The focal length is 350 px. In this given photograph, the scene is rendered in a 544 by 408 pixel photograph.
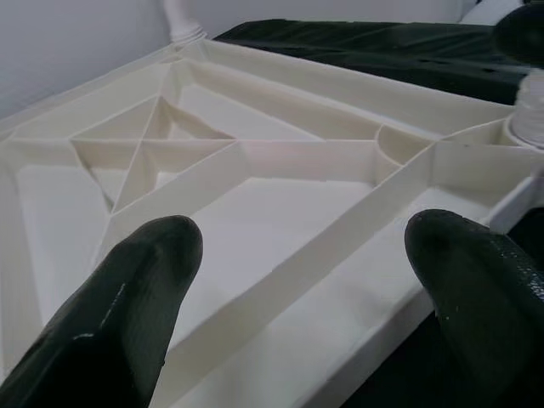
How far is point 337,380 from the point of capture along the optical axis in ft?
0.387

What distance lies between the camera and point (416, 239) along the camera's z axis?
94 millimetres

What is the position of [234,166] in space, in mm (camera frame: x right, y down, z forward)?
(-30, -22, 222)

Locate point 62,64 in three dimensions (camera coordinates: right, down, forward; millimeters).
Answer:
(-256, -160, 402)

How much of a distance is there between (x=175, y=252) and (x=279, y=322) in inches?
2.91

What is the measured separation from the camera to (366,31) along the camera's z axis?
0.420 metres

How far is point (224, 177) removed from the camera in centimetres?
22.1

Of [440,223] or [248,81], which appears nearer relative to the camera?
[440,223]

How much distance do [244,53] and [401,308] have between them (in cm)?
29.4

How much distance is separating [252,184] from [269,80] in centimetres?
12.7

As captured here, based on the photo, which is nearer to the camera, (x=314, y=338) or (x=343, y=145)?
(x=314, y=338)

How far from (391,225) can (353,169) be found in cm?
5.2

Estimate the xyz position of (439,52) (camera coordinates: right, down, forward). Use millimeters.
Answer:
(150, -140, 329)

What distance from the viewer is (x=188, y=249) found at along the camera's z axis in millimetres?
90

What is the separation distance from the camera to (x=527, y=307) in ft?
0.196

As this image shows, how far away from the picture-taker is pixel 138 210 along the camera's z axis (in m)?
0.183

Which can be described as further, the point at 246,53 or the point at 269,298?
the point at 246,53

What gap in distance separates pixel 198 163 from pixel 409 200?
4.64 inches

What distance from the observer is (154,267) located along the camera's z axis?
70 mm

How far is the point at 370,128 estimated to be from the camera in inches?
8.82

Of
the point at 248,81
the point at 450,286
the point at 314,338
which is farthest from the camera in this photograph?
the point at 248,81

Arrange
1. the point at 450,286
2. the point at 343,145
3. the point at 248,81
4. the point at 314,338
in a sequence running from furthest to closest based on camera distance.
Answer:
the point at 248,81
the point at 343,145
the point at 314,338
the point at 450,286

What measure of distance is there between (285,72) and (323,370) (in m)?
0.242
